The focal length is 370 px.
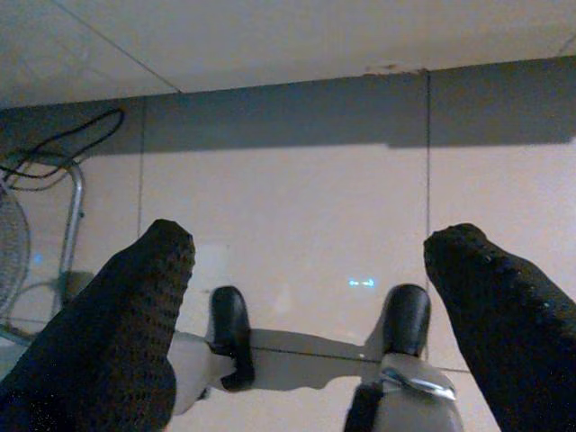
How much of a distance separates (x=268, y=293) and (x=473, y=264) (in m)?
0.622

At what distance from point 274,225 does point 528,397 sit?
62.4 cm

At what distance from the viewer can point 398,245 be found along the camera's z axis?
2.037 ft

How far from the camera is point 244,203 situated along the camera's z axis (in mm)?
703

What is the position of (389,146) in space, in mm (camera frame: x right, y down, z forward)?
(181, -115, 632)

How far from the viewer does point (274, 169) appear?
68.9cm

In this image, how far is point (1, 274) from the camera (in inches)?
33.03

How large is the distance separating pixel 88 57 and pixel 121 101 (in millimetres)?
268

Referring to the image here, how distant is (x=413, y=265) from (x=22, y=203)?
0.890 m

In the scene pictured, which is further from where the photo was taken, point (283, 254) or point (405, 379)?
point (283, 254)

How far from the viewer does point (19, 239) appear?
840 millimetres

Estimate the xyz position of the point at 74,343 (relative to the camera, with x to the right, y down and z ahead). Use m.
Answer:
(-0.035, 0.022, 0.060)

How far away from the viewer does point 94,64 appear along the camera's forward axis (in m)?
0.557

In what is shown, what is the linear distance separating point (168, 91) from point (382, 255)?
48.2 cm

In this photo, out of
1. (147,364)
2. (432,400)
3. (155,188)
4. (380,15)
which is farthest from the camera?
(155,188)

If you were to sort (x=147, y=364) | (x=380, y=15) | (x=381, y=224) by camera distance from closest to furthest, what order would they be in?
(x=147, y=364), (x=380, y=15), (x=381, y=224)

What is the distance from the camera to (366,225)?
0.637 metres

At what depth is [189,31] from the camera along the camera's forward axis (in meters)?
0.452

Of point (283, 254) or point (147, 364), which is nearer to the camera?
point (147, 364)

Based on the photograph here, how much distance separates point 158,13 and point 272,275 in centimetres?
45.5

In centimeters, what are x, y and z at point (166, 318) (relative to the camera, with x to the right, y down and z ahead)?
(-2.7, 2.4, 8.2)

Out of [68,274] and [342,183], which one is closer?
[342,183]

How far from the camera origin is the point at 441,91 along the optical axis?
61.4 centimetres
